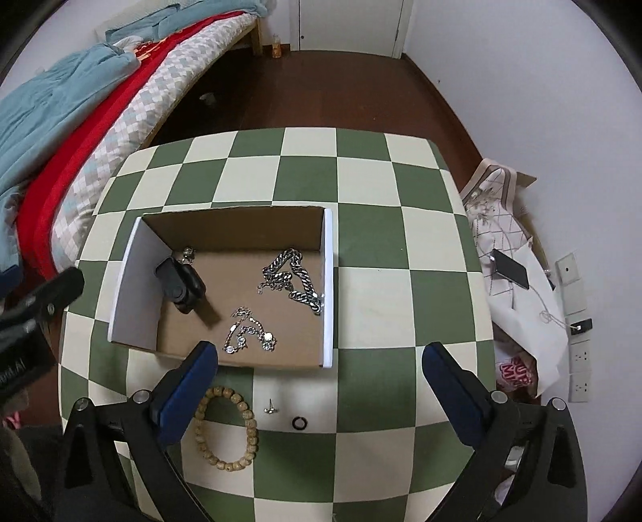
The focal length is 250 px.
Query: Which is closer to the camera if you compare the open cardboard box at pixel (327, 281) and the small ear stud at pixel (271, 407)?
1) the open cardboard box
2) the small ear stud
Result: 1)
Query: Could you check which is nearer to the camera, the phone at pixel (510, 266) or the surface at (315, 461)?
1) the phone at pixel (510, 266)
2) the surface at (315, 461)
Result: 2)
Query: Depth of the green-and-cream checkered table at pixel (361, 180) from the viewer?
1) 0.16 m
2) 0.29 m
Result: 2)
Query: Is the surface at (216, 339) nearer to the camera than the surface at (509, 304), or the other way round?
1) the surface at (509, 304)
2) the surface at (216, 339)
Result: 2)
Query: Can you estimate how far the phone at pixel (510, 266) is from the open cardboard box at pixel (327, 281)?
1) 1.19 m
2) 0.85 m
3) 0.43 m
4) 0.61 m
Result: 4)
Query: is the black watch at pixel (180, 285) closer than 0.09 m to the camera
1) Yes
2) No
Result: 2)
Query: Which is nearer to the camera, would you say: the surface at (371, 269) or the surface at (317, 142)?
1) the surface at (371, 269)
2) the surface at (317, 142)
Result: 1)
